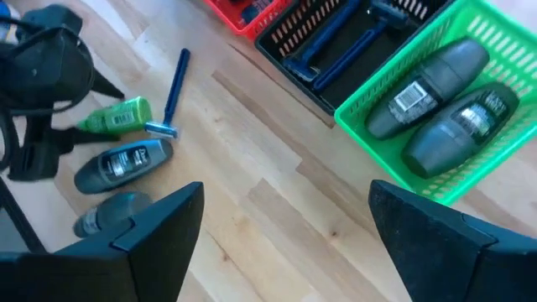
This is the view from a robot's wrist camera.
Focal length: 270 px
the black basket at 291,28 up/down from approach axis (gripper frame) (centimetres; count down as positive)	-7.4
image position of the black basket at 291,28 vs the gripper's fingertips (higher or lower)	higher
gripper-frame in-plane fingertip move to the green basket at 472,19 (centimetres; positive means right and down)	16.5, -7.9
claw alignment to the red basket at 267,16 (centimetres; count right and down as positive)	-1.1, -8.5
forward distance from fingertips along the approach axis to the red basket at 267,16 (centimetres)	20.5
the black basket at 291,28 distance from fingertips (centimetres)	22.7
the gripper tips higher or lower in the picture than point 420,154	lower
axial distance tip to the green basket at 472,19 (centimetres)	16.0
